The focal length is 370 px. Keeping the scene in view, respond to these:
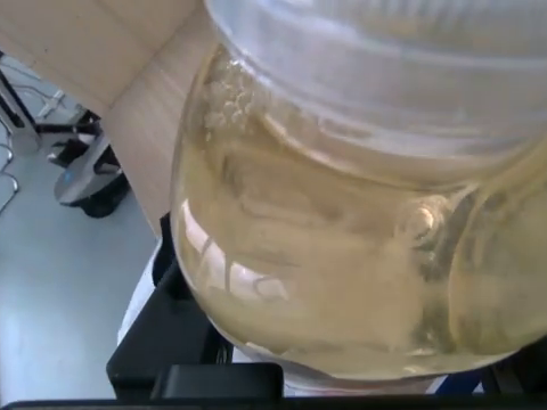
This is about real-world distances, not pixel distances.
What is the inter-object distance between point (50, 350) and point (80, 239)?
18.65 inches

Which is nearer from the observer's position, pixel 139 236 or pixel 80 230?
pixel 139 236

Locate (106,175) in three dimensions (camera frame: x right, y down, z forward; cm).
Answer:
(-66.8, -11.8, 156.5)

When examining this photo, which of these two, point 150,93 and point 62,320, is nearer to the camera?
point 150,93

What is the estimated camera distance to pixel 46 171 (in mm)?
2280

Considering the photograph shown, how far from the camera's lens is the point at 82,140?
165.3 centimetres

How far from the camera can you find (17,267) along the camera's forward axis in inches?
78.79

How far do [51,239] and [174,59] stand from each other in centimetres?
168.1

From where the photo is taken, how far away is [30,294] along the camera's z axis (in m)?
1.831

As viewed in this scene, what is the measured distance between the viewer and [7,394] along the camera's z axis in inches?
62.85

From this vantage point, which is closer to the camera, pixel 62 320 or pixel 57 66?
pixel 57 66

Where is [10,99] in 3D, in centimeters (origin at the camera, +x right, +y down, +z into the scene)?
(-97.6, -39.5, 147.6)

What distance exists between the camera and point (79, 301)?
5.222 feet

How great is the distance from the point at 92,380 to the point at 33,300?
2.161 feet

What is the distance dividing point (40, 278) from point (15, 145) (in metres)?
0.650

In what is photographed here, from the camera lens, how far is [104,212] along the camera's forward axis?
1653 millimetres

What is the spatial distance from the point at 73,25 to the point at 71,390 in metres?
1.336

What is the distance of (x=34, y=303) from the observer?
177.5 centimetres

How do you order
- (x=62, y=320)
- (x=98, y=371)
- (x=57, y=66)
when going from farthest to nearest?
(x=62, y=320) → (x=98, y=371) → (x=57, y=66)

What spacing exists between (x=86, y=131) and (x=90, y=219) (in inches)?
16.10

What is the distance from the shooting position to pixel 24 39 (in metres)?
0.526

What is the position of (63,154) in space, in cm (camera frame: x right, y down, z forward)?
(-89.5, -21.8, 167.6)

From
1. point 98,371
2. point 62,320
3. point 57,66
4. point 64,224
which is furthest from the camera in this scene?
point 64,224
